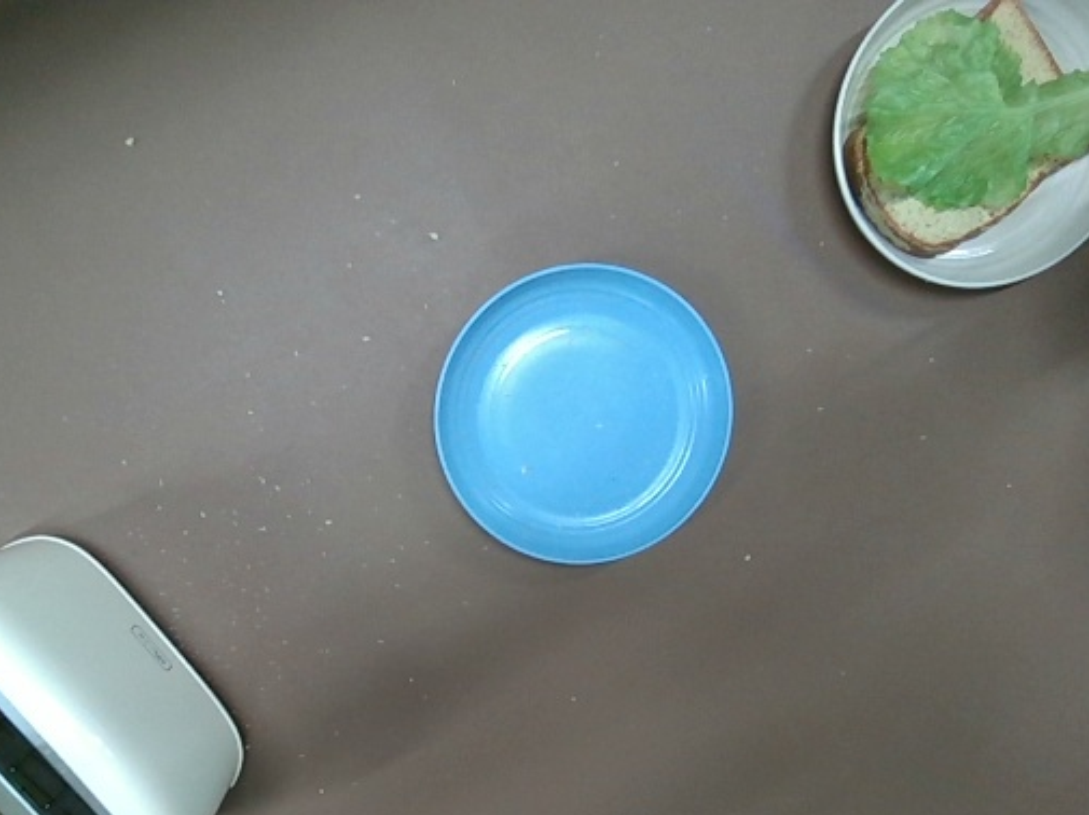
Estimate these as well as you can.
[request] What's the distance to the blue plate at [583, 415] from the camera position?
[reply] 22.4 in
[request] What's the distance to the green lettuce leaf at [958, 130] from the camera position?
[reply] 20.3 in
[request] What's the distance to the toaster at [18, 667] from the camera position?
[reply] 17.3 in
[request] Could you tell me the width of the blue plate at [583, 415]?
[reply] 7.7 in
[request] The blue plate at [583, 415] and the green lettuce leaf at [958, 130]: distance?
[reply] 11.3 in
